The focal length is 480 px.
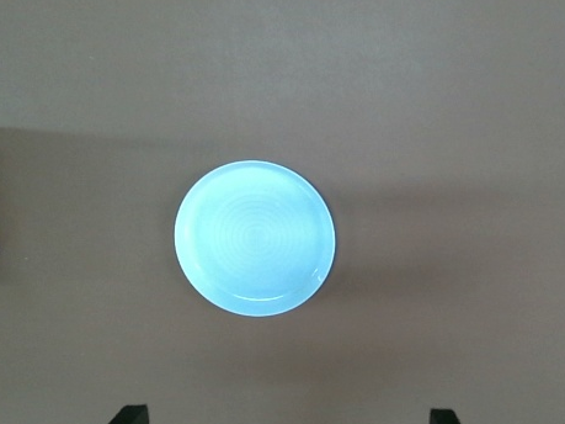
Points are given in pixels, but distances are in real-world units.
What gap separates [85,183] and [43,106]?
0.305ft

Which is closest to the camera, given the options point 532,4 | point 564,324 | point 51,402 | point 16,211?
point 532,4

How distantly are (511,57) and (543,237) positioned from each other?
0.20 metres

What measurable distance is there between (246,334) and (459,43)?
416 millimetres

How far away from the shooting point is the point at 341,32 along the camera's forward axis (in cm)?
51.2

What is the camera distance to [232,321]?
59.3 cm

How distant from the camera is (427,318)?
1.849ft

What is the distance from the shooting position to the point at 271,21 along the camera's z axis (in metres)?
0.52

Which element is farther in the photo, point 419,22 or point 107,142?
point 107,142

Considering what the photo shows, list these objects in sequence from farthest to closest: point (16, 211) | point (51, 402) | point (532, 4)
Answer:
point (51, 402) → point (16, 211) → point (532, 4)

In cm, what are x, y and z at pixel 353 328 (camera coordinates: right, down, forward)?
(8.9, 14.4, 57.7)

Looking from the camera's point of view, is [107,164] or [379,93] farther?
[107,164]

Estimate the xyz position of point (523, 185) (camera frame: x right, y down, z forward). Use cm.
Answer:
(27.3, -3.0, 52.0)

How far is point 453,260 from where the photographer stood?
0.55 metres

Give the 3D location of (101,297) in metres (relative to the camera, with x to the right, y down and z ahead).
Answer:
(-0.224, 0.107, 0.606)

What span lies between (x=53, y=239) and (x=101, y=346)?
0.484 feet

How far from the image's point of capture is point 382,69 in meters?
0.52

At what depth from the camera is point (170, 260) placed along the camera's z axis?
1.924ft

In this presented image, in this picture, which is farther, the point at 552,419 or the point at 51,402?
the point at 51,402

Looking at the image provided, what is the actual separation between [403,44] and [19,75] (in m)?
0.42

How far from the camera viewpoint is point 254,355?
0.60 meters

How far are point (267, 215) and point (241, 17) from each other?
21.2cm

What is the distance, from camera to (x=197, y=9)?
0.53 meters
